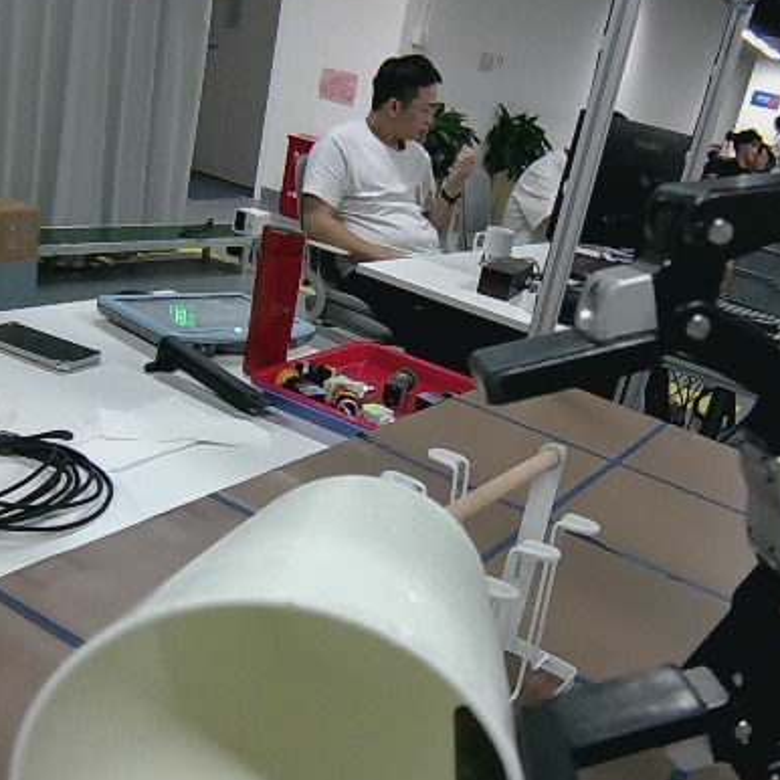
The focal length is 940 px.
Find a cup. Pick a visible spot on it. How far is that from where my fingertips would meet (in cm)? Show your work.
Where the fingertips would meet: at (522, 764), depth ≈ 16.0 cm
Cup: at (263, 708), depth ≈ 19.6 cm
Forward = object depth - fingertip depth = 19.6 - 16.0 = 3.6 cm
Right of the fingertips ≈ -5.1 cm
Down from the fingertips ≈ 0.1 cm
Total distance = √(forward² + right² + down²) = √(3.6² + (-5.1)² + 0.1²) = 6.2 cm
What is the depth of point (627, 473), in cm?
116.4
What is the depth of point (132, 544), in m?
0.769
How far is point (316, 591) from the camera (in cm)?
13.2
